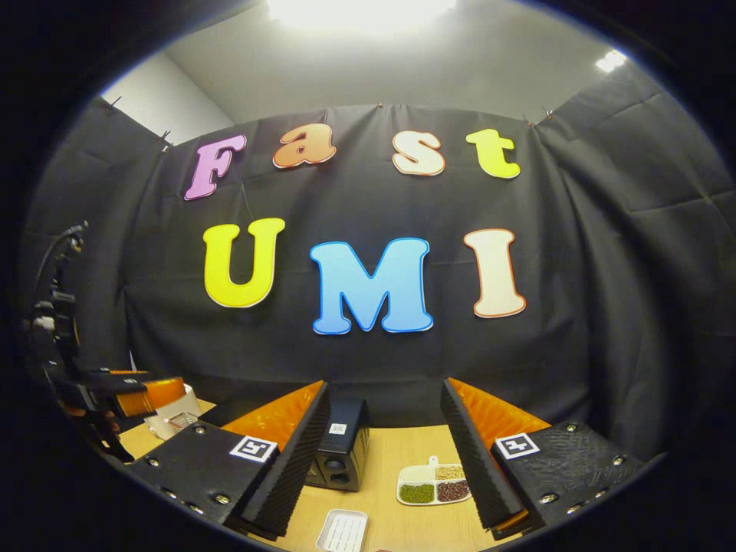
Compute the depth of the oven at [343, 448] in camera coordinates. In mm, please. Answer: 314
how far away is the table at [389, 451] from the spot at pixel [242, 177]
In mm, please. Answer: 1080
Of the spot at pixel [529, 152] and the table at [389, 451], is the latter farther from the camera? Answer: no
Is the gap between the camera and the spot at pixel [437, 447] smaller than 910 millimeters? Answer: yes
How much is the distance from the oven at [343, 448] to the spot at pixel [366, 257], in mm? Answer: 544
is the camera less than 290 millimeters away from the spot at pixel [366, 257] Answer: no
Is the spot at pixel [242, 177] farther from the camera than the spot at pixel [509, 370], or is it the other way around? Answer: spot at pixel [242, 177]
Depth to the spot at pixel [438, 283], please. In mm, please. Answer: 669
